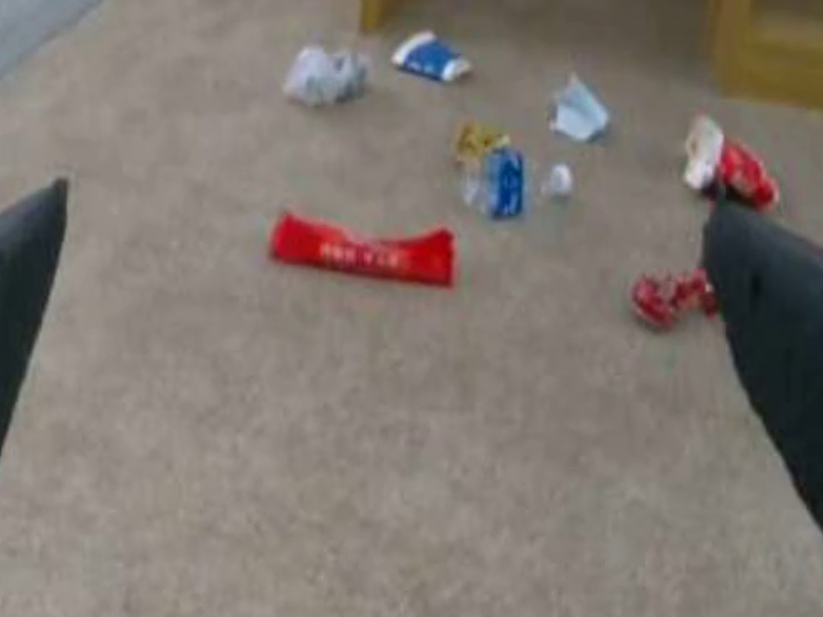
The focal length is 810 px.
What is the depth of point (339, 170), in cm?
122.5
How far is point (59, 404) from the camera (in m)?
0.84
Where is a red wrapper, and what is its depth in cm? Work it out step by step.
Location: (304, 242)
Edge pixels: (270, 239), (453, 258)
Size in the image = sqrt((453 - 270)^2 + (258 - 239)^2) = 184 px
Physical size ≈ 23.2 cm
Distance from the camera = focal length * physical size / size in the image = 810 * 23.2 / 184 = 102.1 cm
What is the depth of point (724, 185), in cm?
116.4
